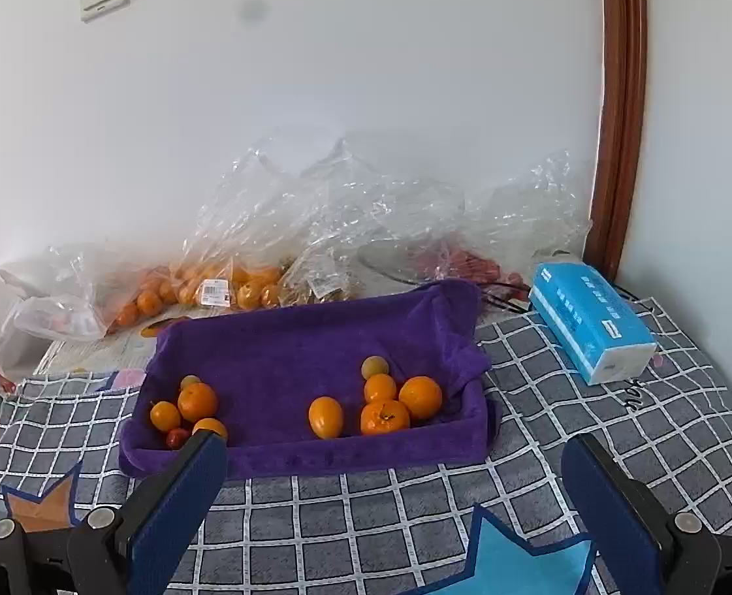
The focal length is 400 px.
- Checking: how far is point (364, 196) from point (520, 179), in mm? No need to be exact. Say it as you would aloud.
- two hundred sixty-two millimetres
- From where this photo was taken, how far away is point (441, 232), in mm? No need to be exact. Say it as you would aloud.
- four hundred sixty-five millimetres
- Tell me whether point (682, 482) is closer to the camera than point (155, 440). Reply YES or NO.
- YES
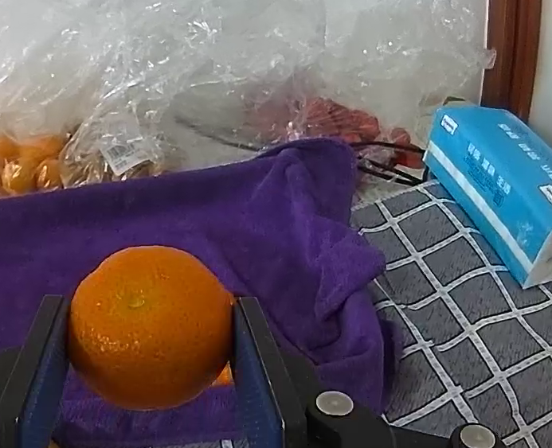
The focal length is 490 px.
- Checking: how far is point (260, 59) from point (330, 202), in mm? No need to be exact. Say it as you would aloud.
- one hundred twenty-four millimetres
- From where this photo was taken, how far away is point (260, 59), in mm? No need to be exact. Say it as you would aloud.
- three hundred sixty-seven millimetres
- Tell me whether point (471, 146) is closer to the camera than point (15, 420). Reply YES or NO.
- NO
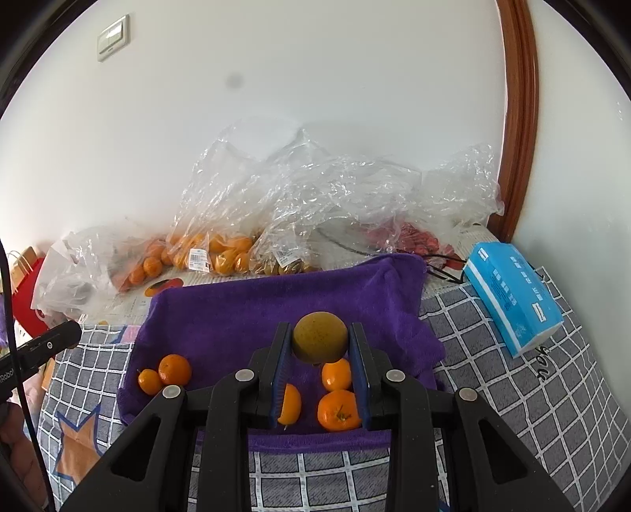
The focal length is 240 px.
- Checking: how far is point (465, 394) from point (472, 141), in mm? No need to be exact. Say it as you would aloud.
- five hundred millimetres
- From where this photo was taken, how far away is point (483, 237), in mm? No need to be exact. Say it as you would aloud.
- four hundred fifteen millimetres
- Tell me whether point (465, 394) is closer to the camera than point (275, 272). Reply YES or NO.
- YES
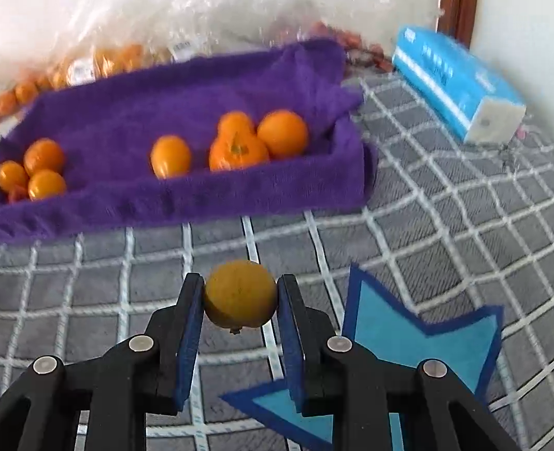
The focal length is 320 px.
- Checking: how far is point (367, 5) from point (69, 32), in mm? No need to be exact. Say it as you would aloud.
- four hundred forty-two millimetres
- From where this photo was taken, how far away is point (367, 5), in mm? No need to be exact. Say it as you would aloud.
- three hundred seventy-three millimetres
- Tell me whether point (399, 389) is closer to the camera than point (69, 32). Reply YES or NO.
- YES
